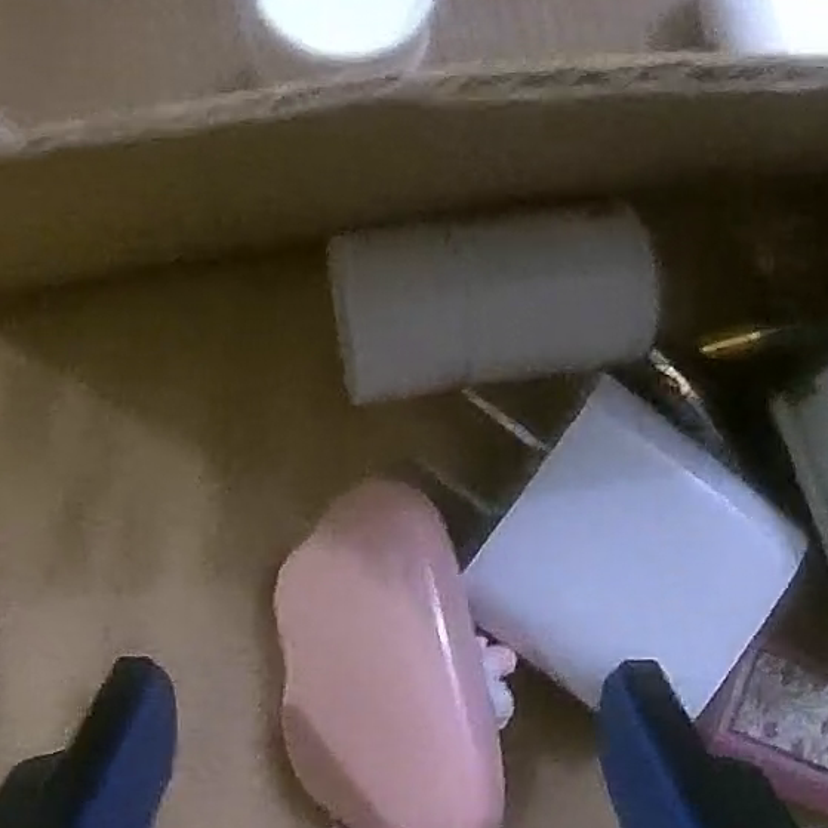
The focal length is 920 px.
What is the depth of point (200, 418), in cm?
13.8
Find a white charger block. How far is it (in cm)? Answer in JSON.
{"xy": [636, 569], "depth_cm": 12.0}
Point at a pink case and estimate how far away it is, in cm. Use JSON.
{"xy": [391, 717], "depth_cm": 11.7}
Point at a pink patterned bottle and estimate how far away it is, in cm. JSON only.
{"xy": [821, 739], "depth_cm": 13.2}
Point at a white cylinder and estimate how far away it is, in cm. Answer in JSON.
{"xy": [495, 305], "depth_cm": 12.6}
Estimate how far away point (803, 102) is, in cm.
6.4
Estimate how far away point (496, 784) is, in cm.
11.6
